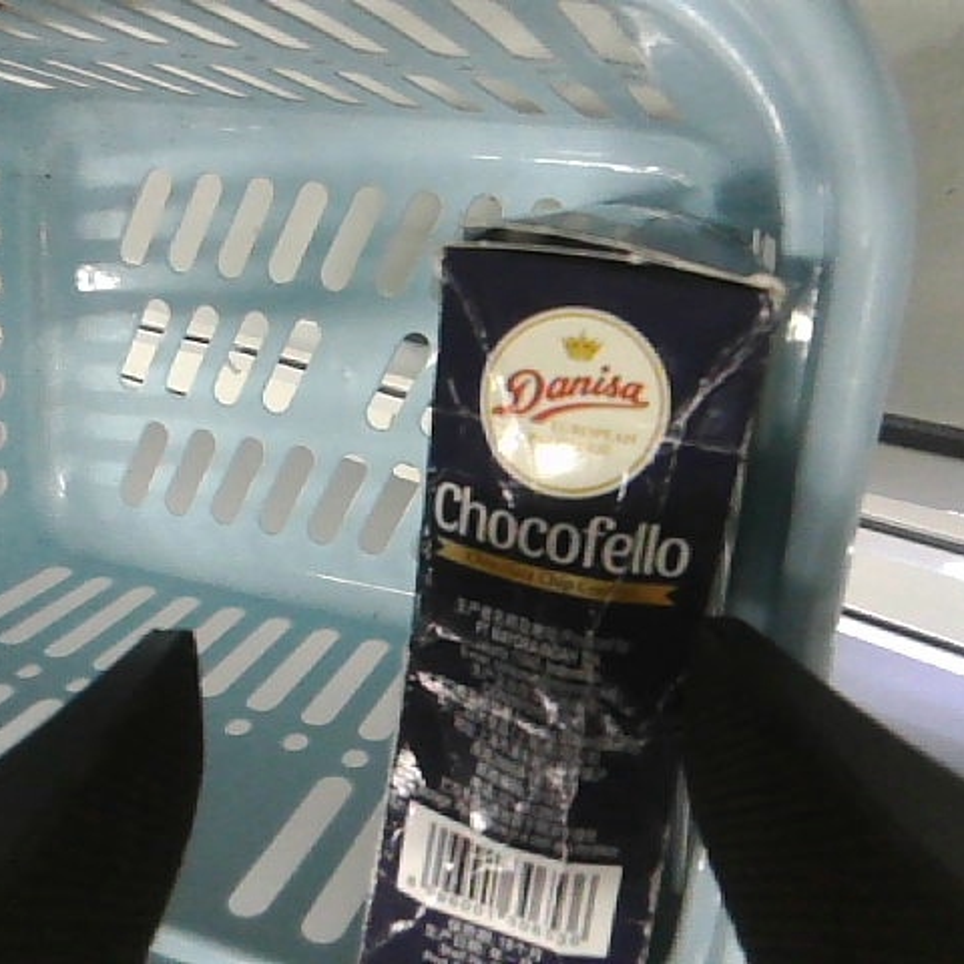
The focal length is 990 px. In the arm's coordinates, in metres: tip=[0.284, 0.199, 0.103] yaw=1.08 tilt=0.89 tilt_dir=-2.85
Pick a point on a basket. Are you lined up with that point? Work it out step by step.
Basket: at (300, 121)
Going straight down, the gripper lands at: (488, 699)
Gap right in the picture ≈ -0.117 m
Gap up in the picture ≈ 0.156 m
Picture right, in the arm's axes = (cos(yaw), sin(yaw)) = (cos(1.08), sin(1.08)) = (0.471, 0.882)
Picture up, in the arm's axes = (-sin(yaw), cos(yaw)) = (-0.882, 0.471)
Move = gap right * picture right + gap up * picture up = -0.117 * (0.471, 0.882) + 0.156 * (-0.882, 0.471) = (-0.193, -0.030) m
Goal = tip + move = (0.284, 0.199) + (-0.193, -0.030) = (0.091, 0.169) m
Distance to move = sqrt((-0.193)^2 + (-0.030)^2) = 0.195 m
Lined up (within 0.02 m)? 0.195 >= 0.02, so no
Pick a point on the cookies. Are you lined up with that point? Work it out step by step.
Cookies: at (559, 605)
Going straight down, the gripper lands at: (488, 699)
Gap right in the picture ≈ 0.013 m
Gap up in the picture ≈ 0.012 m
Picture right, in the arm's axes = (cos(yaw), sin(yaw)) = (cos(1.08), sin(1.08)) = (0.471, 0.882)
Picture up, in the arm's axes = (-sin(yaw), cos(yaw)) = (-0.882, 0.471)
Move = gap right * picture right + gap up * picture up = 0.013 * (0.471, 0.882) + 0.012 * (-0.882, 0.471) = (-0.004, 0.017) m
Goal = tip + move = (0.284, 0.199) + (-0.004, 0.017) = (0.280, 0.216) m
Distance to move = sqrt((-0.004)^2 + 0.017^2) = 0.017 m
Lined up (within 0.02 m)? 0.017 < 0.02, so yes
